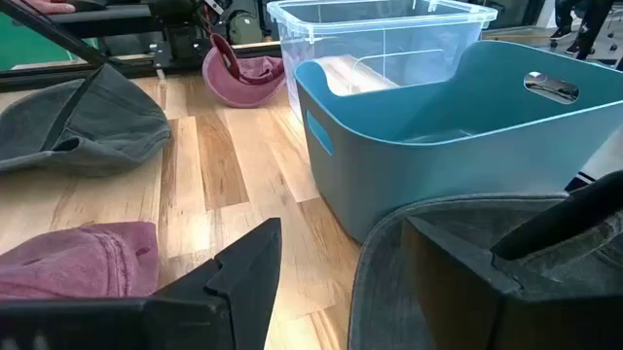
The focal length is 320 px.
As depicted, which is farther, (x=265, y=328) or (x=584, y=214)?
(x=584, y=214)

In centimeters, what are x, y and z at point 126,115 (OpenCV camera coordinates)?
(-26.5, -8.5, 43.7)

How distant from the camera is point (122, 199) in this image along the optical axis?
32.8cm

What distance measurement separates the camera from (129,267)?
18.2cm

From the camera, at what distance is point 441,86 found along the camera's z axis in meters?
0.392

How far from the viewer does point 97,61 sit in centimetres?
59.2

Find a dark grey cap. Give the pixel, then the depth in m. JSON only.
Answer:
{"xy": [380, 292], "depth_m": 0.220}

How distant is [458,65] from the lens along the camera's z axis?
39.1cm

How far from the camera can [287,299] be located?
0.236 meters

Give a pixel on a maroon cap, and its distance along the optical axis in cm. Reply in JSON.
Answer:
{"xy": [243, 75], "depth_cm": 55.9}

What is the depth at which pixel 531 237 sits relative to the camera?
197 millimetres

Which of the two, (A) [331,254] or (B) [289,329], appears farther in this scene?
(A) [331,254]

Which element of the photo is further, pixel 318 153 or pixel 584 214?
pixel 318 153

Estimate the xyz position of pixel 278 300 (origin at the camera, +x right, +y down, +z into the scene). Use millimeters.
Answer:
(-27, 94, 236)

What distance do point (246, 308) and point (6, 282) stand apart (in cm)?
15.1

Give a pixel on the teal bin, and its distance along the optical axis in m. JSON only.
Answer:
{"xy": [439, 126], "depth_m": 0.418}

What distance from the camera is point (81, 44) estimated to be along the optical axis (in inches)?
22.39

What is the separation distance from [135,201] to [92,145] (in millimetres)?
70

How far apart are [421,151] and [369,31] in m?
0.184

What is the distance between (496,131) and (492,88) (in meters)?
0.234
